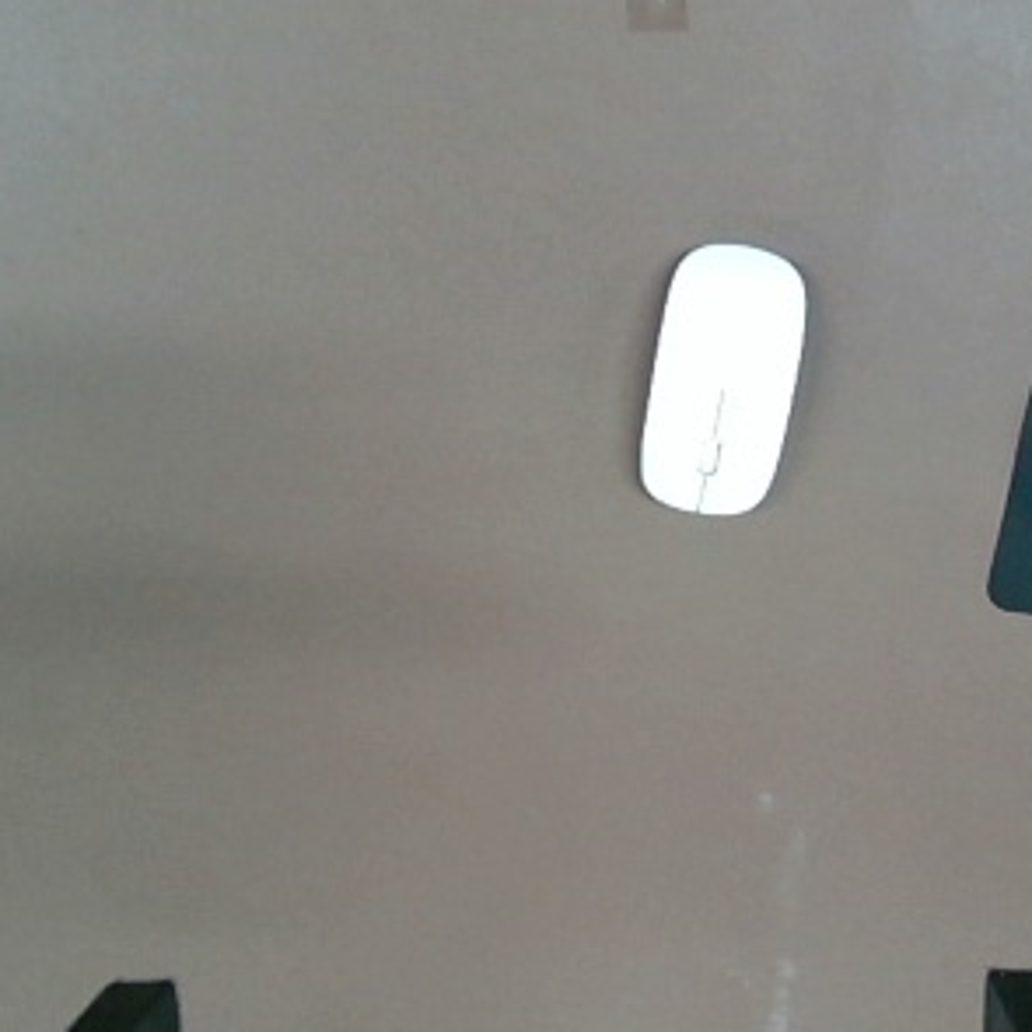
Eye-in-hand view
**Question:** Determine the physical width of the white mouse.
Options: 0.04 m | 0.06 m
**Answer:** 0.06 m

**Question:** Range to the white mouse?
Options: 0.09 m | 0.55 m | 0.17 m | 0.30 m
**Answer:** 0.55 m

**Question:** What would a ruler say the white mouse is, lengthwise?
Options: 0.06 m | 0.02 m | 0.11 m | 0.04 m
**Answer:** 0.11 m

